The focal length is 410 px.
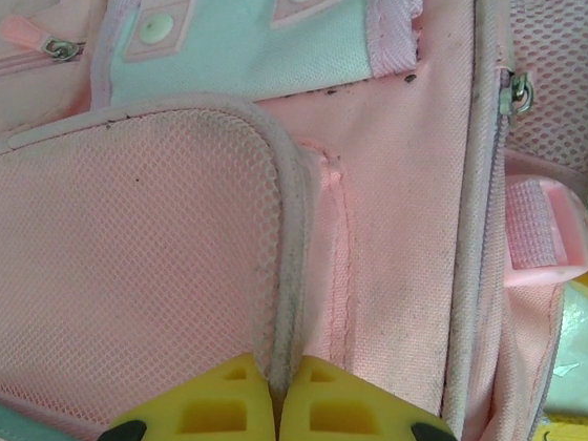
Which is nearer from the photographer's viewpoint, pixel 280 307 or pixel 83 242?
pixel 280 307

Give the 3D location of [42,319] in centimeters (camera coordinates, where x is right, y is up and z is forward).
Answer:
(-7.2, -2.8, 11.4)

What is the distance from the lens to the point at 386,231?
0.116 m

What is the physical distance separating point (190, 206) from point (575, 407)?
27.6cm

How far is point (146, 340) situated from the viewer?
0.102m

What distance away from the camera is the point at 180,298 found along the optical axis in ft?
0.328

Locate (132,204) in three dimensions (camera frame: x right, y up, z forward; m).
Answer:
(-0.040, 0.004, 0.102)

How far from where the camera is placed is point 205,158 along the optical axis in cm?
9.5

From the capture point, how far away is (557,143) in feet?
0.468

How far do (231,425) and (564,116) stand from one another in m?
0.144

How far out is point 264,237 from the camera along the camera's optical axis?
0.279ft

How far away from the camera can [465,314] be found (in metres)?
0.111

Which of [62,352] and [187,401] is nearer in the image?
[187,401]

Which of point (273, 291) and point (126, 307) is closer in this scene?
point (273, 291)

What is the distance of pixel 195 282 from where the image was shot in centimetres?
9.9

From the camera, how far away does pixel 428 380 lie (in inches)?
4.37

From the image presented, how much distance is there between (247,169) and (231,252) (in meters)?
0.020

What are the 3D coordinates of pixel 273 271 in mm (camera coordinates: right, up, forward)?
(-4, -10, 83)

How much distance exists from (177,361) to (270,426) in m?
0.045

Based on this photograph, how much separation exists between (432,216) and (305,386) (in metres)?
0.061

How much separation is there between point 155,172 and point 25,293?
0.058 metres
